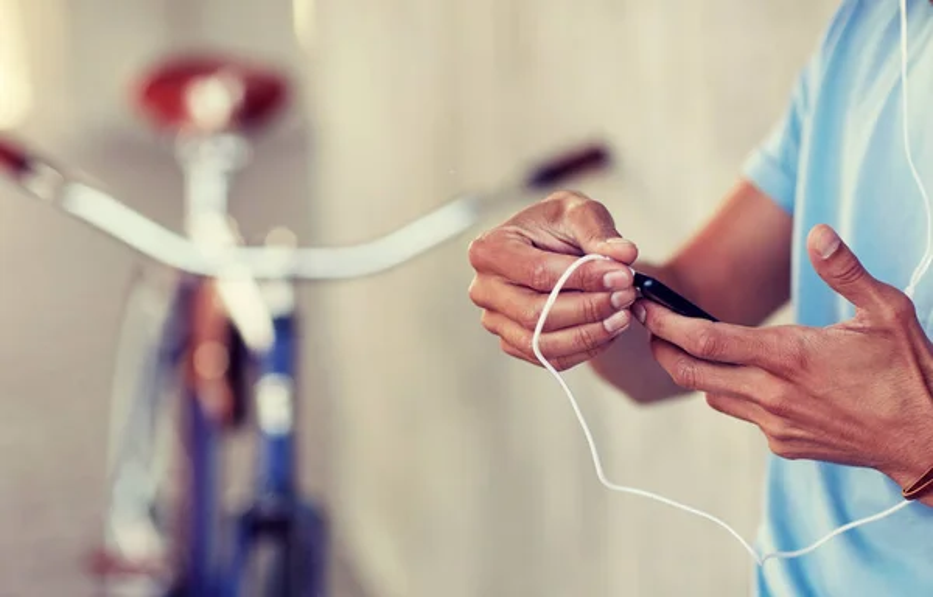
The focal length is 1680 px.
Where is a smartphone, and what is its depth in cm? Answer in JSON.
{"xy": [667, 297], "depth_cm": 116.8}
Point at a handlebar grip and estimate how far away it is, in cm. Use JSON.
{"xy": [568, 167], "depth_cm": 179.2}
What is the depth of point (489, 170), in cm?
208.5
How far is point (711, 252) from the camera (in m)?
1.406
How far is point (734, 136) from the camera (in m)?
1.459
